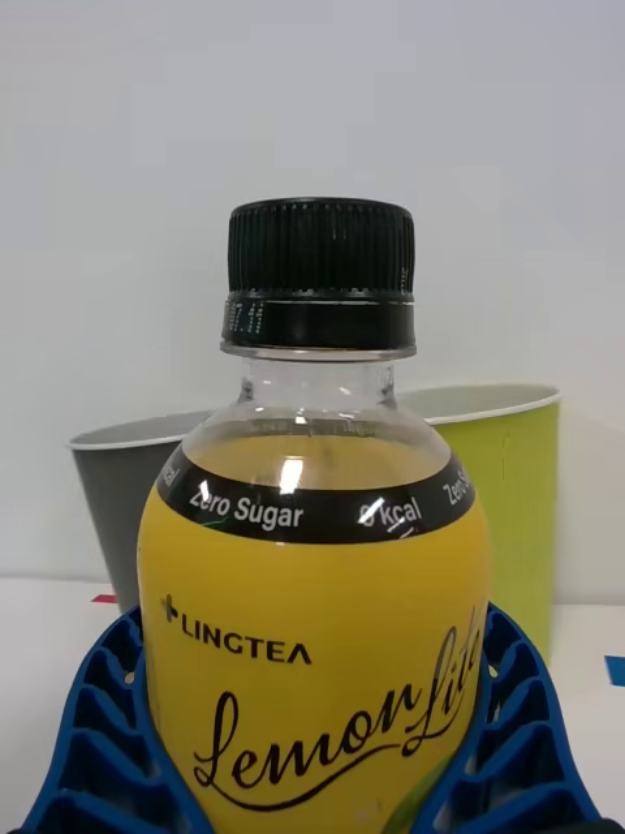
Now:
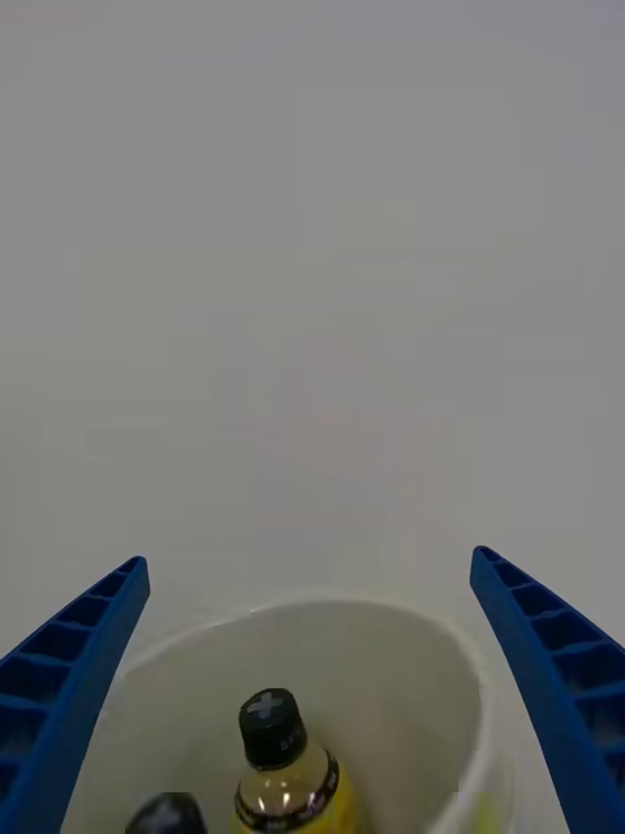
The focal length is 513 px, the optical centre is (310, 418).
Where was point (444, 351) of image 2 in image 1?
[547, 221]
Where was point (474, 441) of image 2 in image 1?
[558, 279]
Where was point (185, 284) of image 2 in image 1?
[387, 173]
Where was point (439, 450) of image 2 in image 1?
[535, 284]
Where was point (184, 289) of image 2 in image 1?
[386, 176]
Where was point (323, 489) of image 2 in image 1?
[458, 304]
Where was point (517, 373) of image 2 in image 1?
[593, 237]
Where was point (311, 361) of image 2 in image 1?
[461, 224]
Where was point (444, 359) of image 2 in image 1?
[546, 226]
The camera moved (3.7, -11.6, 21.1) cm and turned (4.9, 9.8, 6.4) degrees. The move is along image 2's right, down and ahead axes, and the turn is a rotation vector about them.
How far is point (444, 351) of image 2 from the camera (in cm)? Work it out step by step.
Same point in image 1: (547, 221)
Lens distortion: small
Corrected for the turn = (547, 221) rotated by (-4.9, -9.8, -6.4) degrees = (424, 261)
Shift in y = 261 - 351 = -90 px
Pixels from centre = 261 - 418 = -157 px
Depth = (focal length * move down - pixels from centre * move ahead) / shift = (513 * (-11.6) - (-157) * 21.1) / (-90) = (-5950.8 - (-3312.7)) / (-90) = -2638.1 / (-90) = 29.3 cm
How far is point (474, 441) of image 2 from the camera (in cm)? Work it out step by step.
Same point in image 1: (558, 279)
Lens distortion: small
Corrected for the turn = (558, 279) rotated by (-4.9, -9.8, -6.4) degrees = (441, 312)
Shift in y = 312 - 441 = -129 px
Pixels from centre = 312 - 418 = -106 px
Depth = (focal length * move down - pixels from centre * move ahead) / shift = (513 * (-11.6) - (-106) * 21.1) / (-129) = (-5950.8 - (-2236.6)) / (-129) = -3714.2 / (-129) = 28.8 cm
